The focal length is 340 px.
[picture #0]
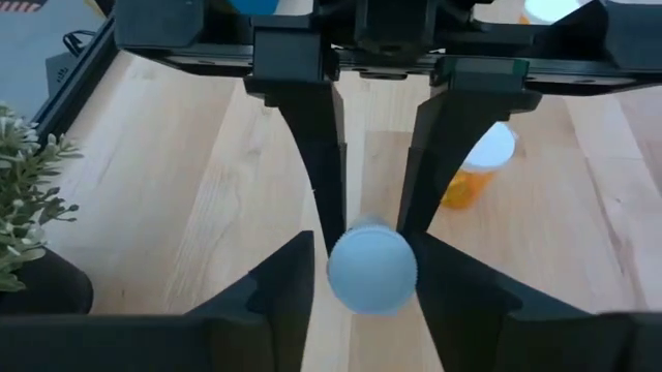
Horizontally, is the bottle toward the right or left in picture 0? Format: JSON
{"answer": "right"}
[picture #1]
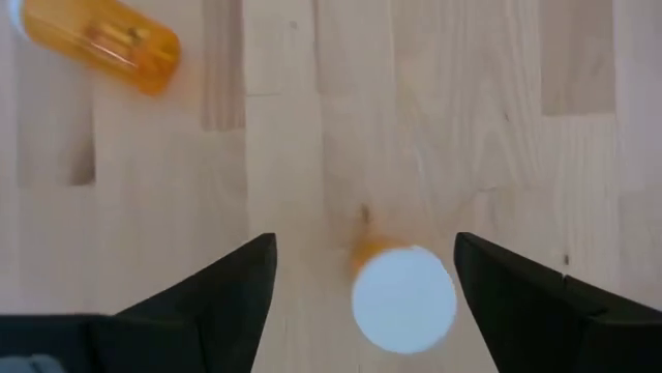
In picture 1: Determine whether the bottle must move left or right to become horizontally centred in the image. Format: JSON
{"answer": "right"}
